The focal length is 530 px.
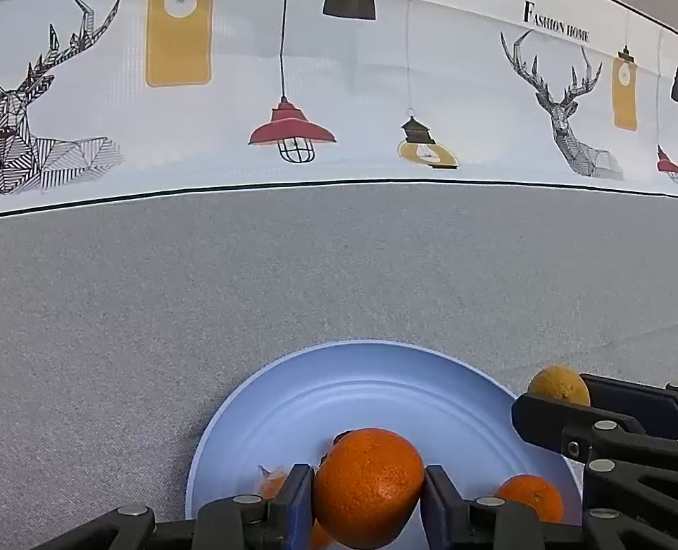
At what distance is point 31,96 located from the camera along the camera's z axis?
0.390 metres

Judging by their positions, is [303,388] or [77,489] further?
[303,388]

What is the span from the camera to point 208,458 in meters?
0.220

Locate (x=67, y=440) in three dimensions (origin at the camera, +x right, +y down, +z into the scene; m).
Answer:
(-0.139, 0.079, 0.230)

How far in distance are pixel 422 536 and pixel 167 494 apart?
125 millimetres

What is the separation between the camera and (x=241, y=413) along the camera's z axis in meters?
0.245

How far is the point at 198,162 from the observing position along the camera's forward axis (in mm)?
426

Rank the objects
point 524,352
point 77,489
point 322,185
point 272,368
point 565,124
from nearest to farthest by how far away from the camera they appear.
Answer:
point 77,489, point 272,368, point 524,352, point 322,185, point 565,124

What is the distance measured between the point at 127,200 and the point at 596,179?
21.49 inches

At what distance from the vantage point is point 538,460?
264mm

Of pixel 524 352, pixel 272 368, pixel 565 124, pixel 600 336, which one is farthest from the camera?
pixel 565 124

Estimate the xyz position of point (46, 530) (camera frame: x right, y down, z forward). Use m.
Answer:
(-0.138, 0.111, 0.193)

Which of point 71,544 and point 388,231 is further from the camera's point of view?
point 388,231

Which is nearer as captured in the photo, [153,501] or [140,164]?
[153,501]

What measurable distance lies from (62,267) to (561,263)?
0.407m

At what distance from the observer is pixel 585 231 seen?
1.659 feet

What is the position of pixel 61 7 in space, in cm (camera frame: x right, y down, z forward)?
(-25.3, -25.4, 38.6)

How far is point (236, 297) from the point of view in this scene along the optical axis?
0.330 meters

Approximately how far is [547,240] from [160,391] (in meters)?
0.369

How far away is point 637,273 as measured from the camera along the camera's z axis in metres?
0.474

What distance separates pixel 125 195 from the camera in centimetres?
38.1

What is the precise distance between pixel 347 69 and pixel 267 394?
370 mm

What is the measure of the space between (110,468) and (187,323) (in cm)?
10.4
